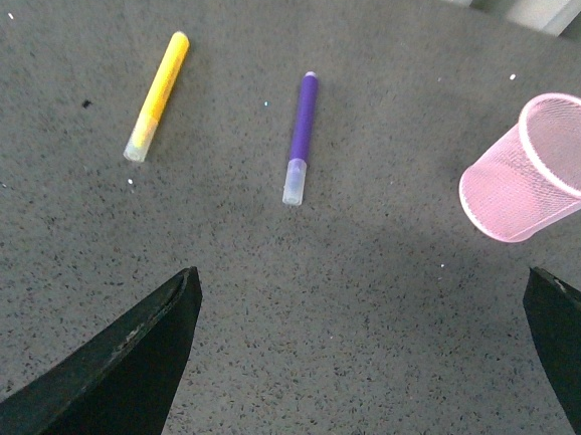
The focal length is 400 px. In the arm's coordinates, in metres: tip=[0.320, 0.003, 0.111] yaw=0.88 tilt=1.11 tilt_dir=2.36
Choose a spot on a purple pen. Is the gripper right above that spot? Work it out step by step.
Purple pen: pixel (296, 174)
Where the gripper would land: (276, 389)
Offset right in the picture ≈ 0.002 m
Offset up in the picture ≈ 0.155 m
Picture right, in the arm's axes = (cos(yaw), sin(yaw)) = (cos(0.88), sin(0.88)) = (0.637, 0.771)
Picture up, in the arm's axes = (-sin(yaw), cos(yaw)) = (-0.771, 0.637)
Move = offset right * picture right + offset up * picture up = 0.002 * (0.637, 0.771) + 0.155 * (-0.771, 0.637) = (-0.118, 0.100) m
Target = tip + move = (0.320, 0.003) + (-0.118, 0.100) = (0.202, 0.103) m
Distance to move = sqrt((-0.118)^2 + 0.100^2) = 0.155 m
Lined up (within 0.02 m)? 0.155 >= 0.02, so no
